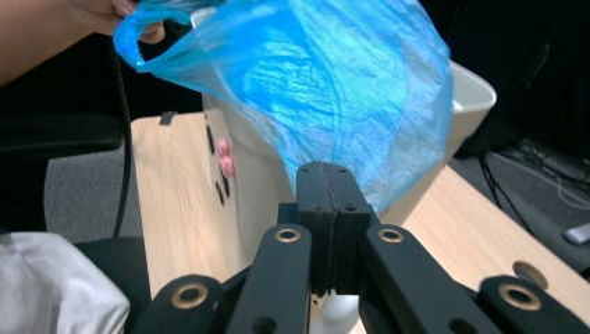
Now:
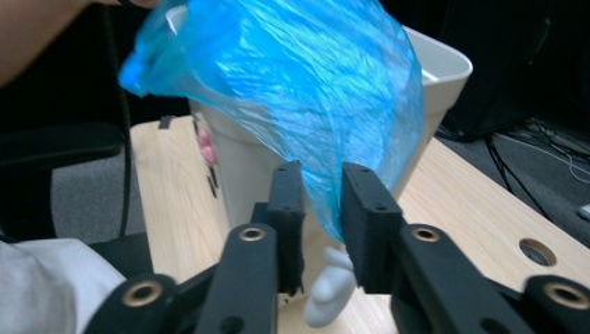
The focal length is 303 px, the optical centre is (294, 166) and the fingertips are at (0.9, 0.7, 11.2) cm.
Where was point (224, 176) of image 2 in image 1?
[242, 188]
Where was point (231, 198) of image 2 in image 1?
[246, 210]
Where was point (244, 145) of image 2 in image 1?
[263, 160]
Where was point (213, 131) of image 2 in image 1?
[234, 142]
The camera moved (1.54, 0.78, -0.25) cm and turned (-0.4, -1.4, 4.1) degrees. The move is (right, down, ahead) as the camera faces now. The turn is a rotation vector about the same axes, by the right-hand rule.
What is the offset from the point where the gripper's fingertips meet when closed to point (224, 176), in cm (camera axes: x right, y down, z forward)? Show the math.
Match in image 1: (242, 188)
Lens distortion: small
Corrected for the turn = (242, 188) rotated by (0.4, 1.4, -4.1) degrees = (251, 189)
Shift in x = 251 - 224 = 27 px
Pixels from centre = 251 - 294 = -43 px
Depth = (focal length · move right - pixels from centre · move ahead) / shift = (303 · 1.54 - (-43) · (-0.25)) / 27 = (466.62 - 10.75) / 27 = 455.87 / 27 = 16.9 cm
Right of the camera = (x - centre x) · depth / focal length = (224 - 294) · 16.9 / 303 = -3.9 cm
Down from the camera = (y - centre y) · depth / focal length = (176 - 166) · 16.9 / 303 = 0.6 cm
From the fingertips = (right, down, depth) - fingertips = (-3.9, 0.6, 16.9) - (0.9, 0.7, 11.2) = (-4.8, -0.1, 5.7) cm
Would closing now pinch that exact spot? no
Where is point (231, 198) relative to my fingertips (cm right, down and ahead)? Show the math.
Match in image 1: (246, 210)
Lens distortion: small
Corrected for the turn = (246, 210) rotated by (0.4, 1.4, -4.1) degrees = (257, 211)
Shift in x = 257 - 231 = 26 px
Pixels from centre = 257 - 294 = -37 px
Depth = (focal length · move right - pixels from centre · move ahead) / shift = (303 · 1.54 - (-37) · (-0.25)) / 26 = (466.62 - 9.25) / 26 = 457.37 / 26 = 17.6 cm
Right of the camera = (x - centre x) · depth / focal length = (231 - 294) · 17.6 / 303 = -3.7 cm
Down from the camera = (y - centre y) · depth / focal length = (198 - 166) · 17.6 / 303 = 1.9 cm
From the fingertips = (right, down, depth) - fingertips = (-3.7, 1.9, 17.6) - (0.9, 0.7, 11.2) = (-4.6, 1.2, 6.4) cm
Would closing now pinch that exact spot? no
